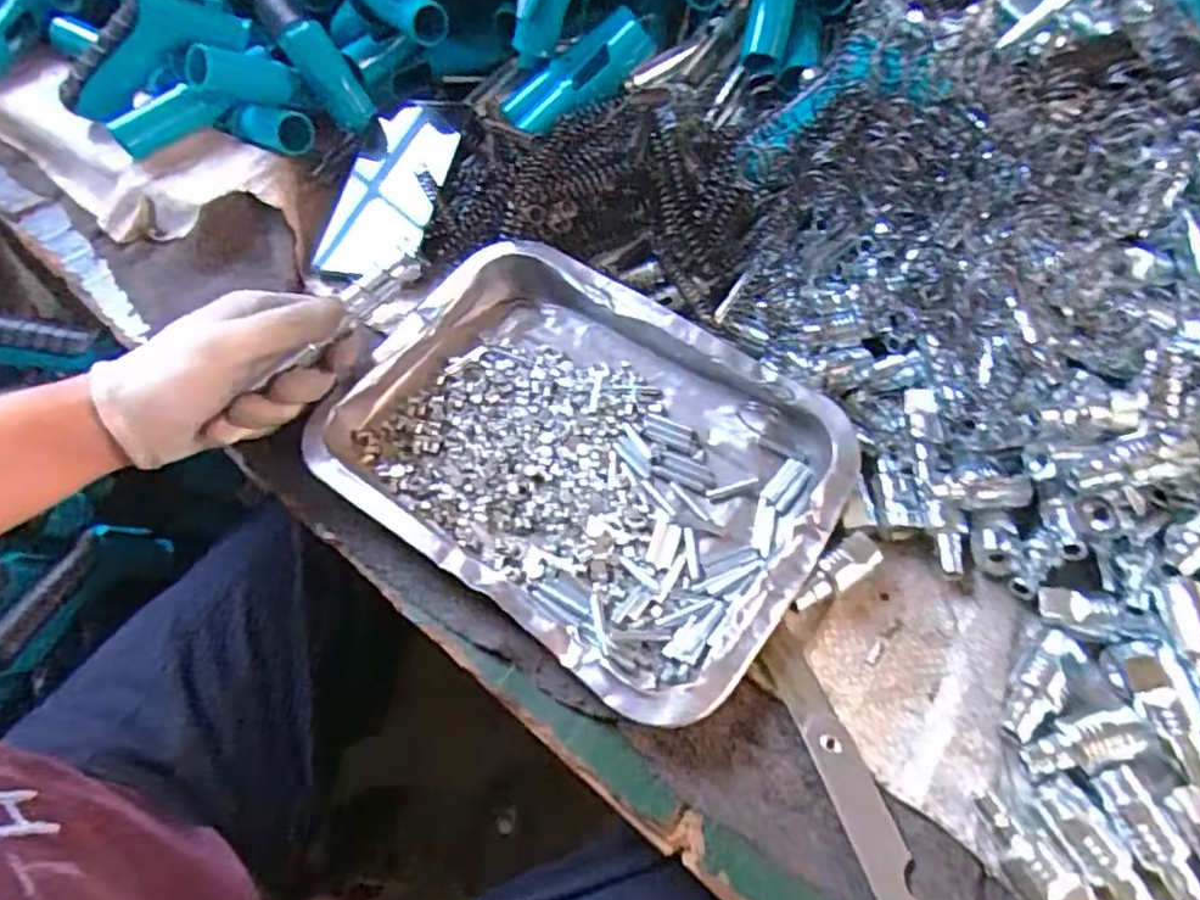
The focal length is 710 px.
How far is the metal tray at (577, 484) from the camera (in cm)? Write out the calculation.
Opposite edges: (412, 312), (788, 611)
Physical size ≈ 25.5 cm
Size in pixels = √((788 − 412)² + (611 − 312)²) = 480 px
Distance = focal length × physical size ÷ size in pixels = 710 × 25.5 ÷ 480 = 37.7 cm
